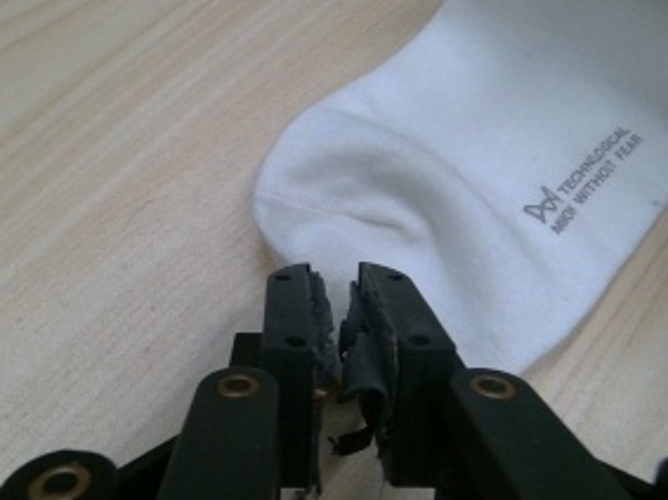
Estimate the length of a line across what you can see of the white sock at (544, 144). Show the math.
Actual size ≈ 8.2 cm
Edge pixels: (423, 32), (641, 234)
Size in the image = √((641 - 423)² + (234 - 32)²) = 297 px
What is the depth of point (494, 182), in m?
0.126
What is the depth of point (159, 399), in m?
0.109
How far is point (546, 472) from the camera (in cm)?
5.2
